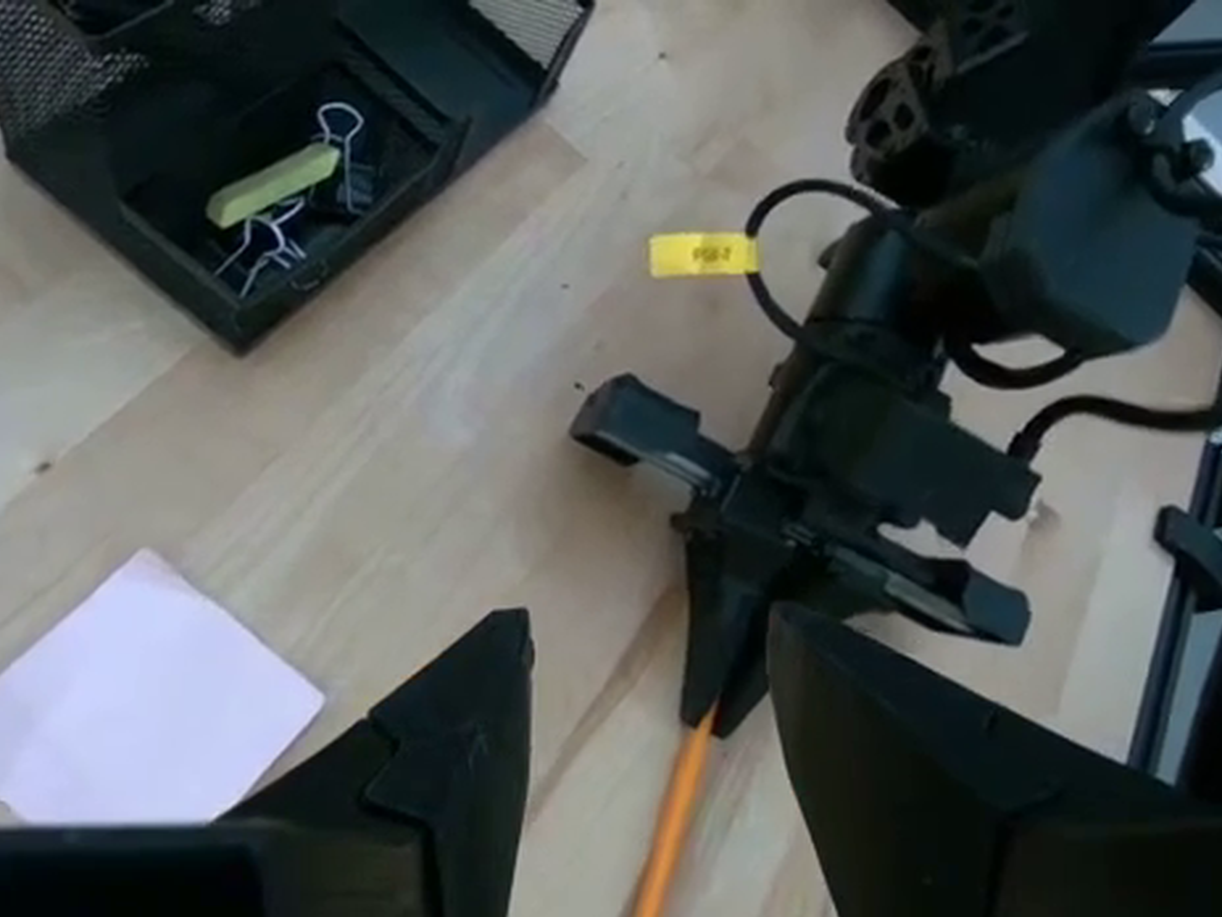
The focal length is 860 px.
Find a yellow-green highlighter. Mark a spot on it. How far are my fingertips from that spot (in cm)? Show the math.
Where the fingertips would meet: pixel (643, 632), depth ≈ 11.0 cm
Yellow-green highlighter: pixel (277, 183), depth ≈ 29.6 cm
Forward = object depth − fingertip depth = 29.6 − 11.0 = 18.6 cm
Right of the fingertips ≈ -11.0 cm
Down from the fingertips ≈ -12.3 cm
Straight-line distance = √(forward² + right² + down²) = √(18.6² + (-11.0)² + (-12.3)²) = 24.9 cm
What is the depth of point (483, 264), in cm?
35.5
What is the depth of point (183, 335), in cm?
29.6
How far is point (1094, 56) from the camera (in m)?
0.288
